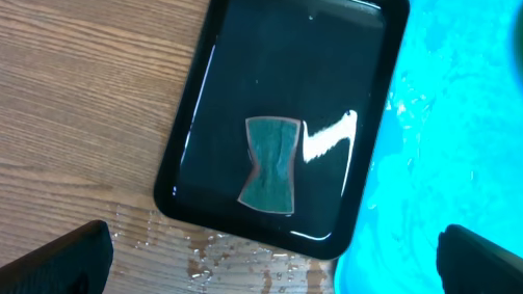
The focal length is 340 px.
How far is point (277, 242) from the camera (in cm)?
32.9
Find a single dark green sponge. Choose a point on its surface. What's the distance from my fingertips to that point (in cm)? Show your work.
Where the fingertips would meet: pixel (272, 239), depth ~ 9.5 cm
Single dark green sponge: pixel (271, 163), depth ~ 32.1 cm
Forward = object depth - fingertip depth = 32.1 - 9.5 = 22.6 cm
Right of the fingertips ~ -0.3 cm
Down from the fingertips ~ 0.7 cm
Total distance = sqrt(forward**2 + right**2 + down**2) = sqrt(22.6**2 + (-0.3)**2 + 0.7**2) = 22.6 cm
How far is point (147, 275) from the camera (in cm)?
33.6
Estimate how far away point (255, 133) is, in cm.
32.2
